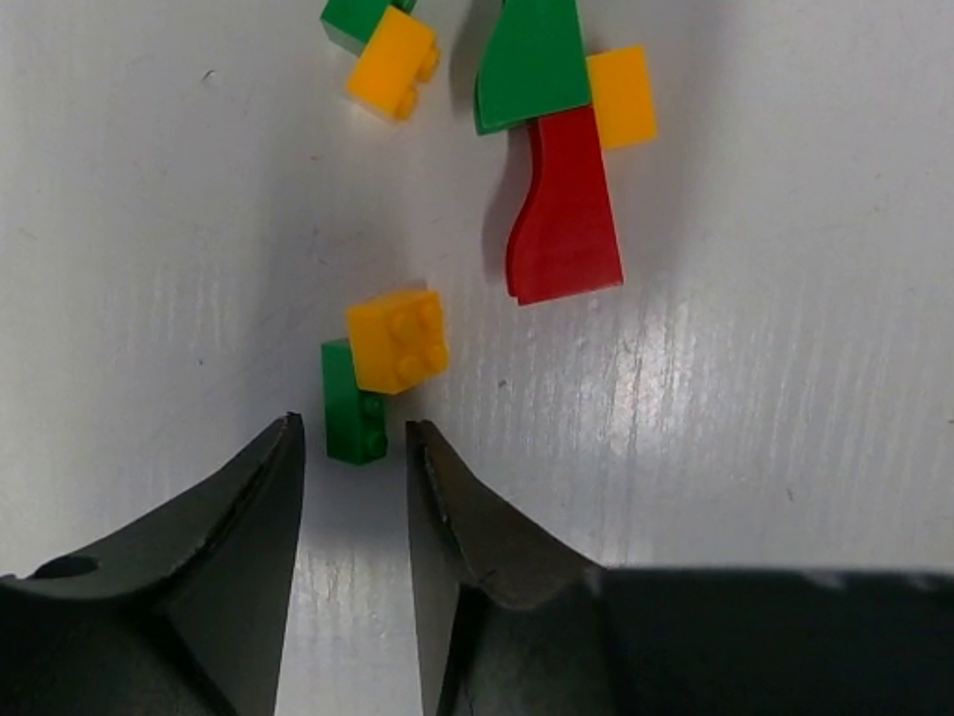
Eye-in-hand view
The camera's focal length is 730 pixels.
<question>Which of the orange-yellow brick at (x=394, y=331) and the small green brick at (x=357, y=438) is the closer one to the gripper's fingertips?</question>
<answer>The small green brick</answer>
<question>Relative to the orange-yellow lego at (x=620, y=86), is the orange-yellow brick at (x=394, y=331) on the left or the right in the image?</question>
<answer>Left</answer>
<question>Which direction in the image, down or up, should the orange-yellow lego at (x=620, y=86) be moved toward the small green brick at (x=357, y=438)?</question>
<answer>Down</answer>
